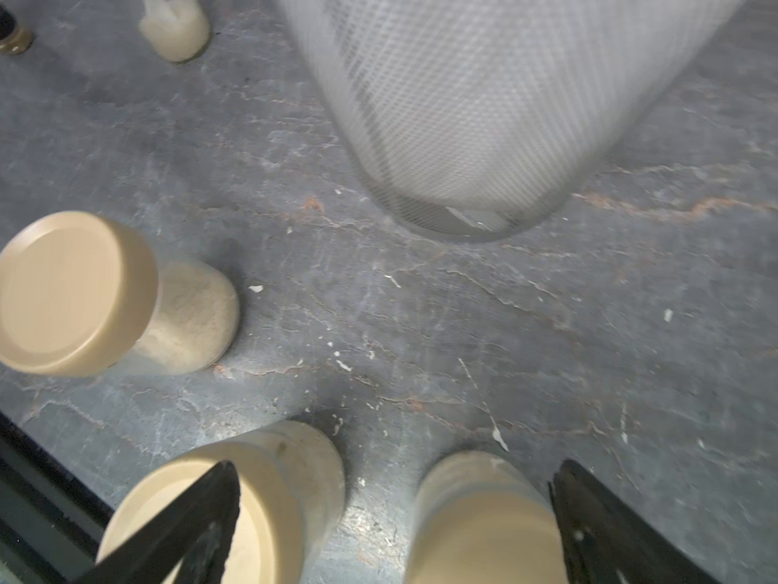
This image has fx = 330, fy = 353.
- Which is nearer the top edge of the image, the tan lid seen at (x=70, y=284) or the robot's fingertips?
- the tan lid seen at (x=70, y=284)
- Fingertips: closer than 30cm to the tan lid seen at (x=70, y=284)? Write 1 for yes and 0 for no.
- 1
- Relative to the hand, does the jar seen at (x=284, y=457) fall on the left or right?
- left
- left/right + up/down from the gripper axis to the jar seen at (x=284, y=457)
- left by 0.063m, then down by 0.064m
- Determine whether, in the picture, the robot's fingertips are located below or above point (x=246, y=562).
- above
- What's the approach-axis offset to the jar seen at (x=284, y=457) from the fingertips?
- roughly 0.056m
